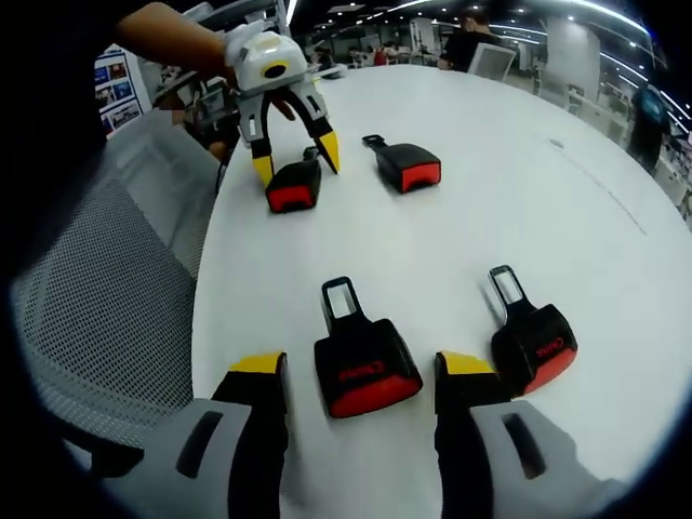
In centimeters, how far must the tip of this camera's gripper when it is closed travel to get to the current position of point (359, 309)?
3.1

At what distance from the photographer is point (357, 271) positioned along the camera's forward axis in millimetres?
171

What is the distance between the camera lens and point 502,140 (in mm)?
291

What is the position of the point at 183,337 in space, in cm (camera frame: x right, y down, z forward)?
(-16.6, 8.1, 16.7)

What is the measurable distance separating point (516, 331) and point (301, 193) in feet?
0.686

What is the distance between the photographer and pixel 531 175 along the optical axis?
0.731 feet

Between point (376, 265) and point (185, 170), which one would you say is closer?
point (376, 265)

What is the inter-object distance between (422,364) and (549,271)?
137 mm

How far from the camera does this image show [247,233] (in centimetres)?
21.9

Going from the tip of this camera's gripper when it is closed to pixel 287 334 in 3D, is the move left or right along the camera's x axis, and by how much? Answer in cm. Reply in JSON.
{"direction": "left", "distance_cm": 4.9}

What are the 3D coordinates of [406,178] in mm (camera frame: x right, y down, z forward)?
(50, -73, 206)

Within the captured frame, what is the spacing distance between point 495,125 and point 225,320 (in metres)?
0.522

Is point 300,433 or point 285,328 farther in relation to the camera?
point 285,328

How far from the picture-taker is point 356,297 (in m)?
0.151

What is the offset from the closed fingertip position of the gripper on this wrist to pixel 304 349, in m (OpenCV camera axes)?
(-0.036, 0.000, 0.012)

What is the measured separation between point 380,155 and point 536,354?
0.767ft

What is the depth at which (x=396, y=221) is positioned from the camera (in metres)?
0.199

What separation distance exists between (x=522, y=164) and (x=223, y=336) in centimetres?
40.2

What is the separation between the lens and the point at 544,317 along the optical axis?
0.098m

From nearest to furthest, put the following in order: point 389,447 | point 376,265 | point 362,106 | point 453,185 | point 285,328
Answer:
point 389,447
point 285,328
point 376,265
point 453,185
point 362,106

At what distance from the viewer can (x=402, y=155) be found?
0.217 meters

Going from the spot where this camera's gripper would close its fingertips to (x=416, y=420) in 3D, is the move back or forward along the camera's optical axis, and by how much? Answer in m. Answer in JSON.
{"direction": "back", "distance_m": 0.025}

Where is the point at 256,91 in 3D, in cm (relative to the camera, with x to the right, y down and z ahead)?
(-10.7, -18.2, 19.0)

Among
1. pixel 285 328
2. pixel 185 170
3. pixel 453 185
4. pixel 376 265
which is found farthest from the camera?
pixel 185 170

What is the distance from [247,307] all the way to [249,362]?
0.081 metres

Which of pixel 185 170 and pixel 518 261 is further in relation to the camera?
pixel 185 170

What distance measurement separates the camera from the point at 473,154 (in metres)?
0.262
